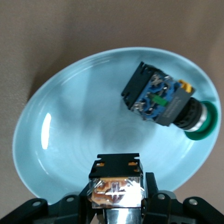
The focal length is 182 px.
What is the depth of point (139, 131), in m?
0.18
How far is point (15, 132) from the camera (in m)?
0.12
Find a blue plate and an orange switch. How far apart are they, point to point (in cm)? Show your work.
Blue plate: pixel (78, 117), depth ≈ 15.0 cm
Orange switch: pixel (117, 180), depth ≈ 10.9 cm
Offset in the image plane ≈ 5.2 cm
Depth offset = 15.0 − 10.9 = 4.1 cm
Straight-line distance = √(offset in the image plane² + depth offset²) = √(5.2² + 4.1²) = 6.6 cm
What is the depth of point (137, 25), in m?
0.13
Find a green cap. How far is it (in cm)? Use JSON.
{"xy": [210, 122], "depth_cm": 15.3}
